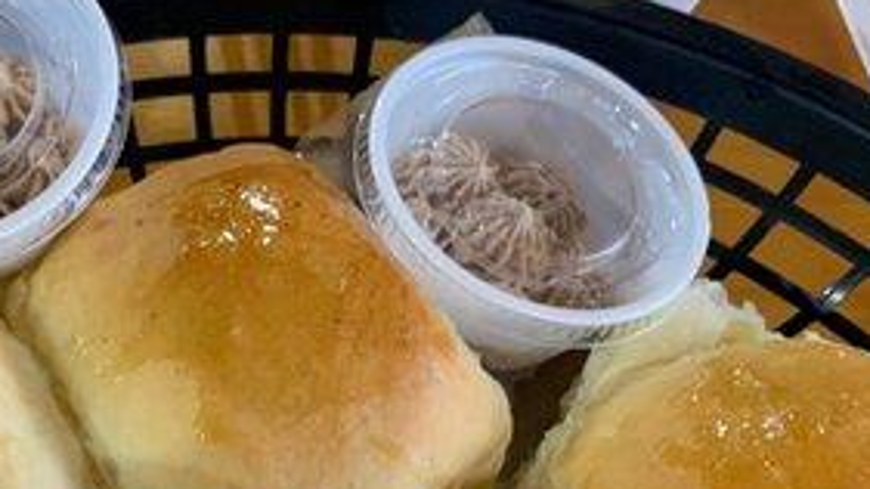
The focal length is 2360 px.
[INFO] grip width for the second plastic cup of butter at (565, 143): 6.2 cm
